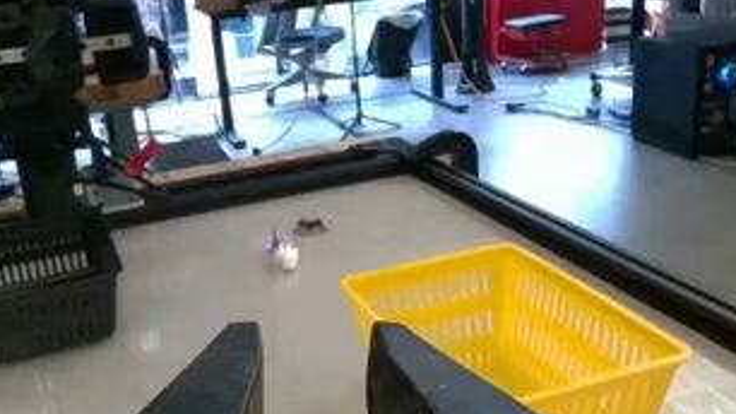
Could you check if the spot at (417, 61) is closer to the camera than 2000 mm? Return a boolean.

False

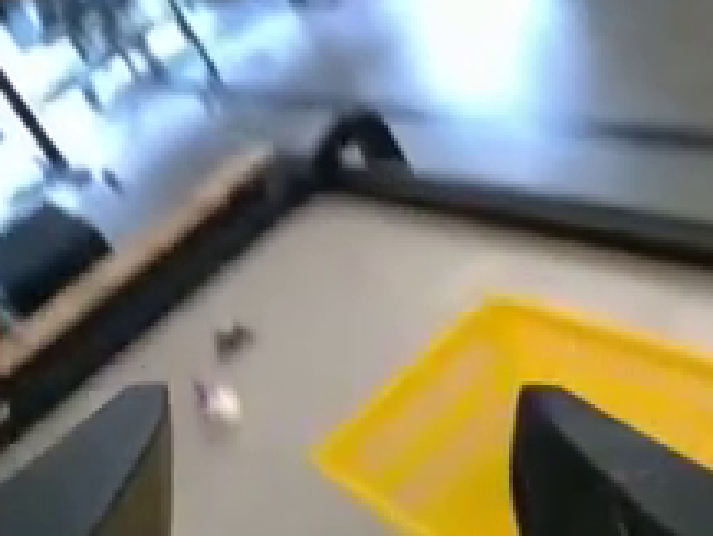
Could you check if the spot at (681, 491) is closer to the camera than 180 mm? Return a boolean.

True

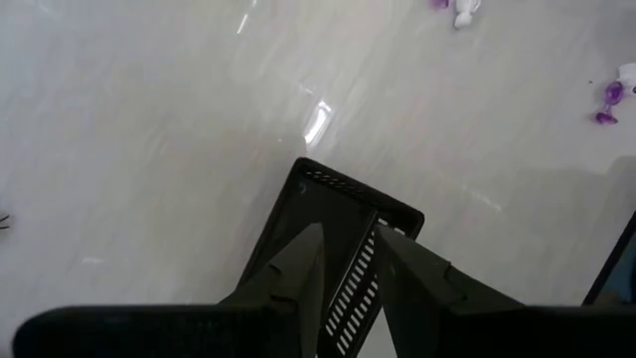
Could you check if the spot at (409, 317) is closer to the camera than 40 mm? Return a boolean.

False

